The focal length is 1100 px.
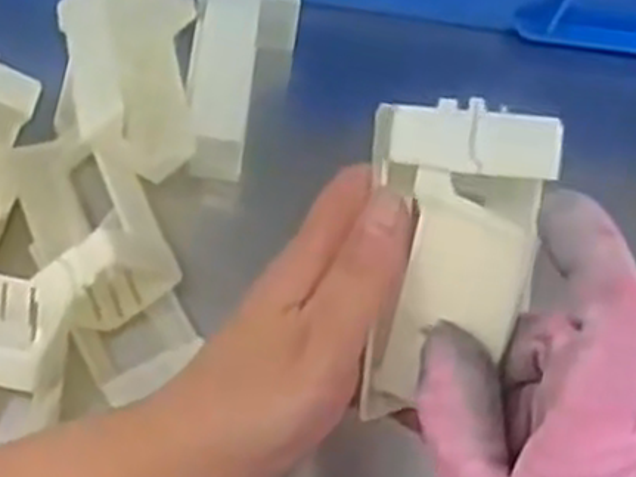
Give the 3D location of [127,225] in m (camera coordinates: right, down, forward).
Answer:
(-0.086, -0.006, 0.494)

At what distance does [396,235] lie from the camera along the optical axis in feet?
1.100

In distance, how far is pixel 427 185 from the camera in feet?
1.073

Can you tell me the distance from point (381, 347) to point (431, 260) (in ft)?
0.122

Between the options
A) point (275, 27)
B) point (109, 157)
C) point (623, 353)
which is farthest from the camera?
point (275, 27)

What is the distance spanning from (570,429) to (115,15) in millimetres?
317

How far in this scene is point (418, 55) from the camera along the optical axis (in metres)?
0.628

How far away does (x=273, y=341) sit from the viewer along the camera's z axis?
1.074ft

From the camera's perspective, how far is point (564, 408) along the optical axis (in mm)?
289

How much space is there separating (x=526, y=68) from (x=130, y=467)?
0.404 m

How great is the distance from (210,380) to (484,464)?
0.082 meters

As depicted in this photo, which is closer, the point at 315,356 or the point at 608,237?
the point at 608,237

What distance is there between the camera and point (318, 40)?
2.028ft

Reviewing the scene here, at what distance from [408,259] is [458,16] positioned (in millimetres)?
316

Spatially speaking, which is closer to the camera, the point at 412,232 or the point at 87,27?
the point at 412,232

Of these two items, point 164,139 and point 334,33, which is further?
point 334,33

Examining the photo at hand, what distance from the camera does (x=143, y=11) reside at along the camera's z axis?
20.40 inches

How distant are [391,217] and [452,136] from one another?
0.103 feet

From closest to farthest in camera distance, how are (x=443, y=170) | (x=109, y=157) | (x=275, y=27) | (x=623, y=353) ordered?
(x=623, y=353), (x=443, y=170), (x=109, y=157), (x=275, y=27)

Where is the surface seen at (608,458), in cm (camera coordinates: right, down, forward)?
(7.2, 5.5, 28.3)

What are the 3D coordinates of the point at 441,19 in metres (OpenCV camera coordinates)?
(0.070, -0.123, 0.618)

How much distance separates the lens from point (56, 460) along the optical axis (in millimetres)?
313

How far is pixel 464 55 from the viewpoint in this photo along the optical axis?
63.0cm
